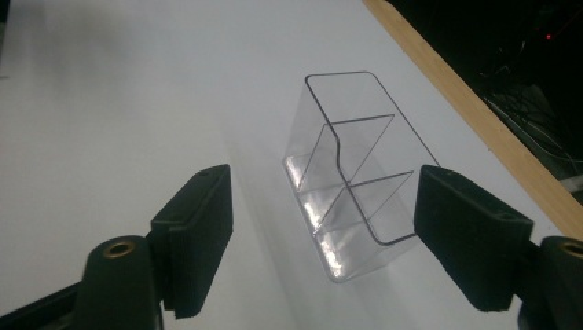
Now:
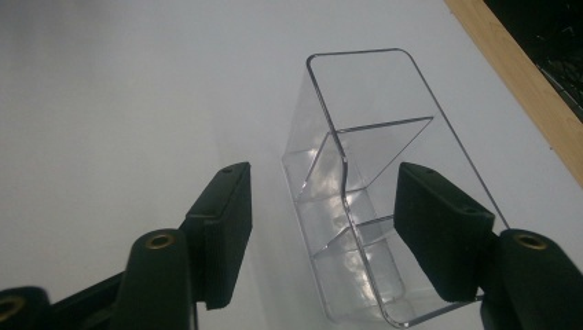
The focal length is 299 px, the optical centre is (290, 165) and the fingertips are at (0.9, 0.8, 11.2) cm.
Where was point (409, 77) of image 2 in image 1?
[375, 89]
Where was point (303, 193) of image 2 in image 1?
[302, 186]
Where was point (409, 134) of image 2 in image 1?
[380, 126]
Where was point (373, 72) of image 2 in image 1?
[350, 87]
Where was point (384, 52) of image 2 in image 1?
[357, 74]
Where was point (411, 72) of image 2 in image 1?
[377, 85]
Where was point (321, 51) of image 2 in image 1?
[313, 73]
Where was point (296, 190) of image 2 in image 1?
[296, 185]
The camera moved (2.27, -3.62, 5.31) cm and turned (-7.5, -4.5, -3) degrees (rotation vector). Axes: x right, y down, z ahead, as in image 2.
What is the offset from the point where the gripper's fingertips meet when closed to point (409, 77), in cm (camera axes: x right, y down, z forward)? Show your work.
Match in image 1: (375, 89)
Lens distortion: small
With the camera's turn undone = (375, 89) rotated by (7.5, 4.5, 3) degrees = (411, 49)
Parallax in y = 49 − 77 = -28 px
Pixels from centre = 49 − 165 = -116 px
Depth = (focal length × move down − pixels from centre × move ahead) / parallax = (299 × (-3.62) − (-116) × 5.31) / (-28) = (-1082.38 − (-615.96)) / (-28) = -466.42 / (-28) = 16.7 cm
Right of the camera = (x − centre x) × depth / focal length = (409 − 290) × 16.7 / 299 = 6.6 cm
Down from the camera = (y − centre y) × depth / focal length = (77 − 165) × 16.7 / 299 = -4.9 cm
From the fingertips = (right, down, depth) − fingertips = (6.6, -4.9, 16.7) − (0.9, 0.8, 11.2) = (5.7, -5.7, 5.5) cm
Would closing now pinch that exact spot? no
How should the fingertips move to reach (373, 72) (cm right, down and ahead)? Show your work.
Match in image 1: (350, 87)
Lens distortion: small
With the camera's turn undone = (350, 87) rotated by (7.5, 4.5, 3) degrees = (384, 46)
Parallax in y = 46 − 72 = -26 px
Pixels from centre = 46 − 165 = -119 px
Depth = (focal length × move down − pixels from centre × move ahead) / parallax = (299 × (-3.62) − (-119) × 5.31) / (-26) = (-1082.38 − (-631.89)) / (-26) = -450.49 / (-26) = 17.3 cm
Right of the camera = (x − centre x) × depth / focal length = (373 − 290) × 17.3 / 299 = 4.8 cm
Down from the camera = (y − centre y) × depth / focal length = (72 − 165) × 17.3 / 299 = -5.4 cm
From the fingertips = (right, down, depth) − fingertips = (4.8, -5.4, 17.3) − (0.9, 0.8, 11.2) = (3.9, -6.2, 6.1) cm
Would closing now pinch that exact spot? no
